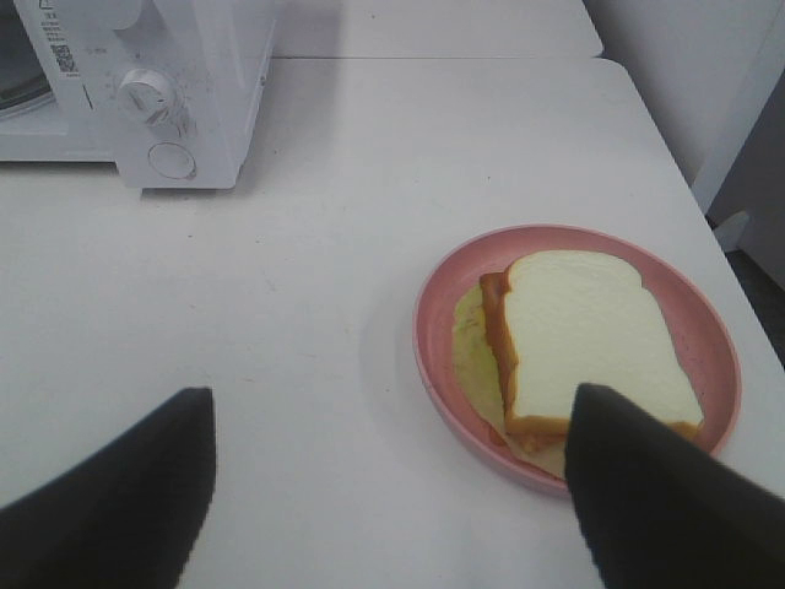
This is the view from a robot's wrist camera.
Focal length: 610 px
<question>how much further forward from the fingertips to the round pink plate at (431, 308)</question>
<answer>Approximately 28.5 centimetres.</answer>
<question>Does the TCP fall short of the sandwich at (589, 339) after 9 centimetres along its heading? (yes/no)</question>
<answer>Yes.</answer>
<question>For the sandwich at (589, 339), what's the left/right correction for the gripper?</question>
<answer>12.3 centimetres to the right.</answer>
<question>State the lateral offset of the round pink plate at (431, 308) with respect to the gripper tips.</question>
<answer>3.3 centimetres to the right.</answer>
